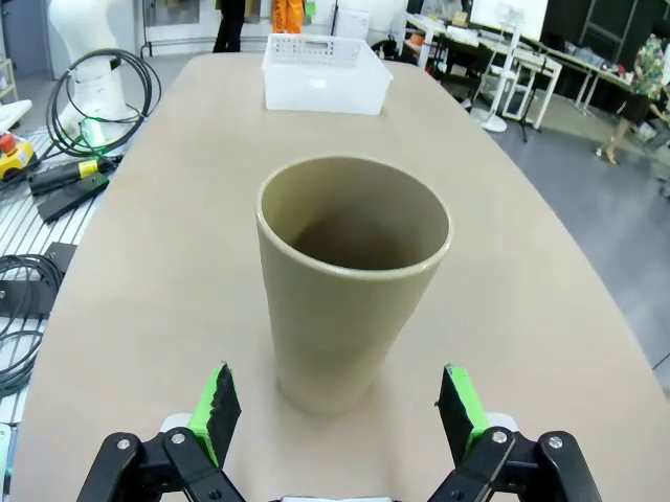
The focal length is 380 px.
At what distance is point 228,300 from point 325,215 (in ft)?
0.472

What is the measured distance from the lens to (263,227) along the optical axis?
145 mm

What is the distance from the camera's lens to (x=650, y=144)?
3.832 meters

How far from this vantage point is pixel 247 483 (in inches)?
8.30

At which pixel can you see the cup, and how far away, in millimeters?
(352, 293), 140 millimeters

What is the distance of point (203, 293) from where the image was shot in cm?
31.4

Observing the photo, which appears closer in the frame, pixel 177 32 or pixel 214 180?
pixel 214 180

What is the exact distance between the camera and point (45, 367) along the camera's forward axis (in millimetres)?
235

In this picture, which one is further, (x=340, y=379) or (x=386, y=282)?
(x=340, y=379)

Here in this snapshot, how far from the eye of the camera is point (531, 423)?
0.259 metres

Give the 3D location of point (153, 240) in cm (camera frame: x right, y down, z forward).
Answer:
(-18.4, -2.3, 35.0)

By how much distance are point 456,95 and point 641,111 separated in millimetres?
1912

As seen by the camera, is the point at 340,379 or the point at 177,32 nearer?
the point at 340,379

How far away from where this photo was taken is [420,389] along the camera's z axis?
275mm

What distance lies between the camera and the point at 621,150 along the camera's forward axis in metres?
3.451

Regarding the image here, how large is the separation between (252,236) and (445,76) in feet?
9.101

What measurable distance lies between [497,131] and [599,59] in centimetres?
265.4

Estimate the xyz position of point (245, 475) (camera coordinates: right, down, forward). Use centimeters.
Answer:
(-5.9, 13.7, 21.4)
